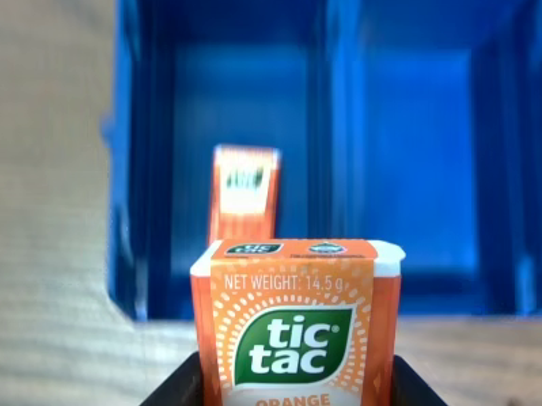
Q1. Need depth of the point at (520, 80) from the camera. Measure in centimeters.
A1. 21.4

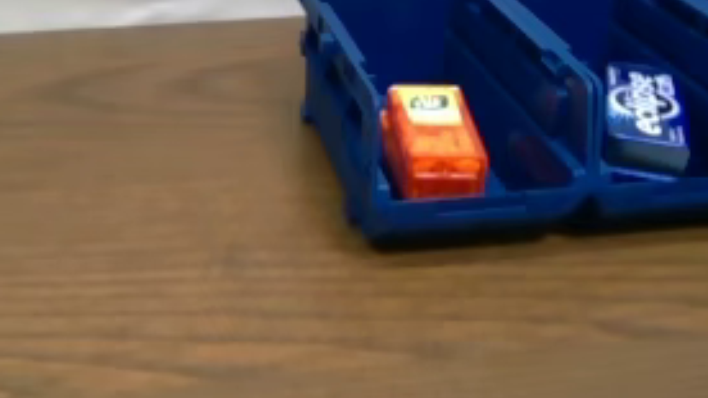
Q2. Need depth of the blue-wrapped candy at (650, 114) from the camera. Measure in centimeters.
A2. 43.0

